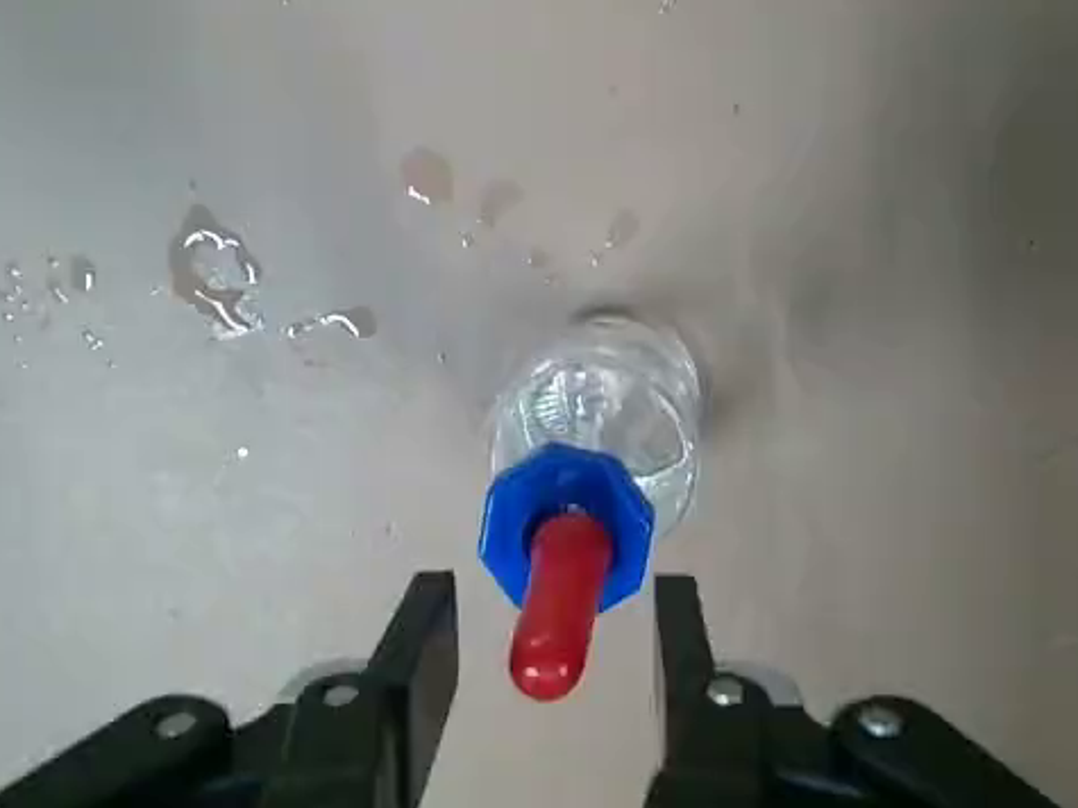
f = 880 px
Q: Tell me how wide the red dropper bulb seen at x=570, y=552 is.
A: 0.013m
Q: Depth to the red dropper bulb seen at x=570, y=552, please.
A: 0.163m
